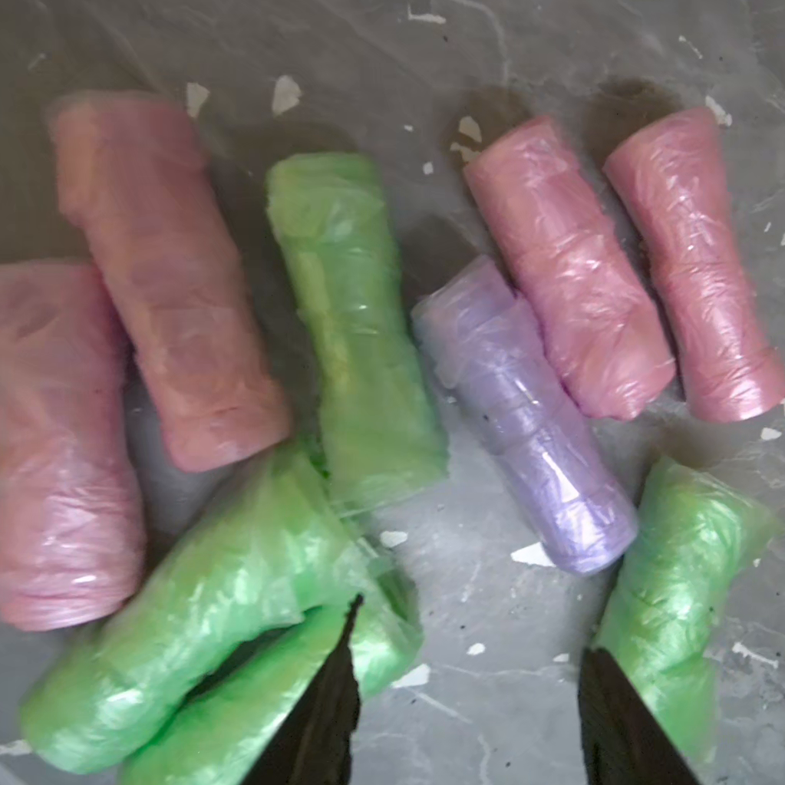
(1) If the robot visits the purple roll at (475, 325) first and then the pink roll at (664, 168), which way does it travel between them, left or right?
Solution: right
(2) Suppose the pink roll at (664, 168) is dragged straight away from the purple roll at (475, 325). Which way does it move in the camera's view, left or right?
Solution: right
